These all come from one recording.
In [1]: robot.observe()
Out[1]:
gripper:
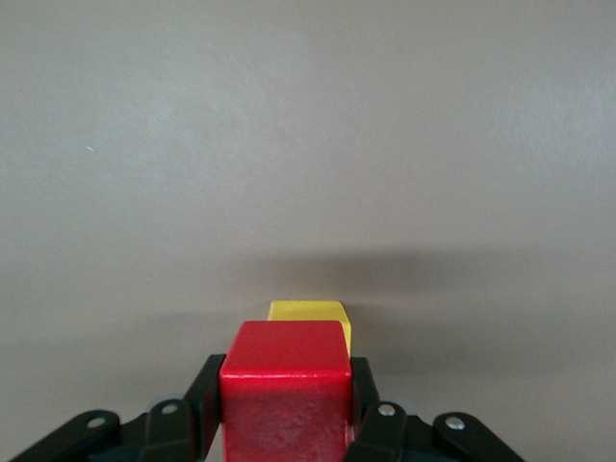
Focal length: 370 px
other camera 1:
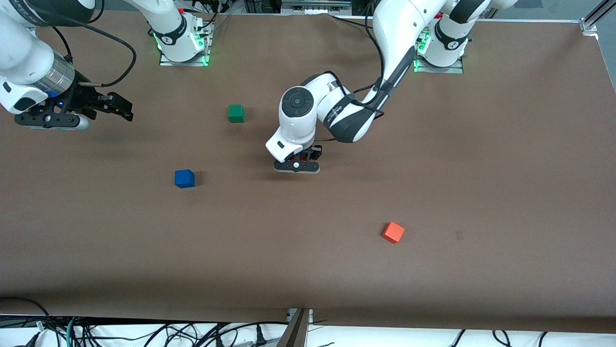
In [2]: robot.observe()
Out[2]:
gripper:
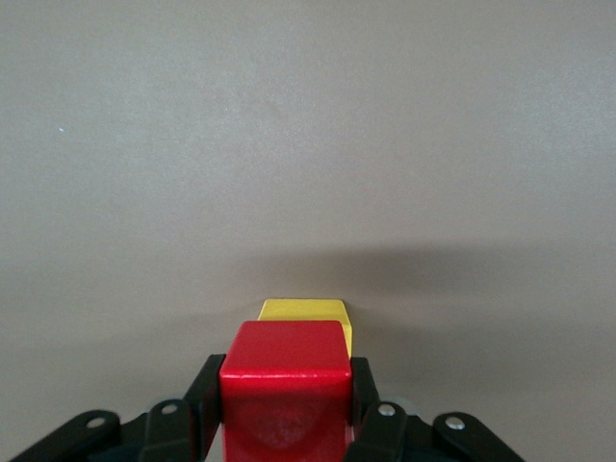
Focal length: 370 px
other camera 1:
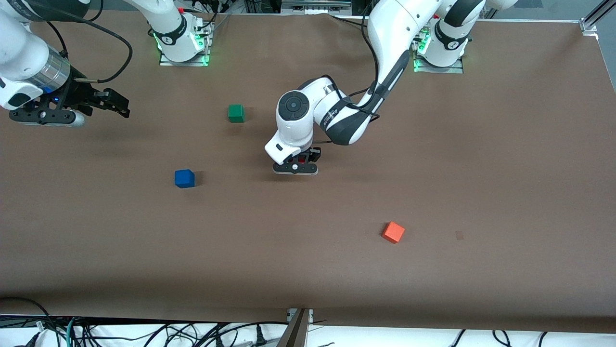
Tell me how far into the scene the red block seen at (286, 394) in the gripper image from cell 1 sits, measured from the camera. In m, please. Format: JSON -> {"value_m": 0.140}
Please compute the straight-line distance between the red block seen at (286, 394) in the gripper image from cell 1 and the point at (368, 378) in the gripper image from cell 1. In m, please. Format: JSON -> {"value_m": 0.032}
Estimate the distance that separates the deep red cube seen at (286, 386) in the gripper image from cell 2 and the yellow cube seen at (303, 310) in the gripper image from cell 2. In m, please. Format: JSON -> {"value_m": 0.080}
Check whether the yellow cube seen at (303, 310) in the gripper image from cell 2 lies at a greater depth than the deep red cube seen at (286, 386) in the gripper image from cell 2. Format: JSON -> {"value": true}
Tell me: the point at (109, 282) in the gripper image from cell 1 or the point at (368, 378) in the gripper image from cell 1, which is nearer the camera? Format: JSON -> {"value": "point at (368, 378) in the gripper image from cell 1"}
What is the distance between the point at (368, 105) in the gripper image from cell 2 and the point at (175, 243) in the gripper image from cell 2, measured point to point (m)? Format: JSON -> {"value_m": 0.143}
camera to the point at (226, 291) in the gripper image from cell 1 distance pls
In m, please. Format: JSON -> {"value_m": 0.260}
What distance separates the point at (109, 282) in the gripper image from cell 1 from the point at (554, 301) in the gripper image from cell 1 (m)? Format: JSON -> {"value_m": 0.320}
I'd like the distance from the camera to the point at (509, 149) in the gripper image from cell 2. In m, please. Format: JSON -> {"value_m": 0.223}
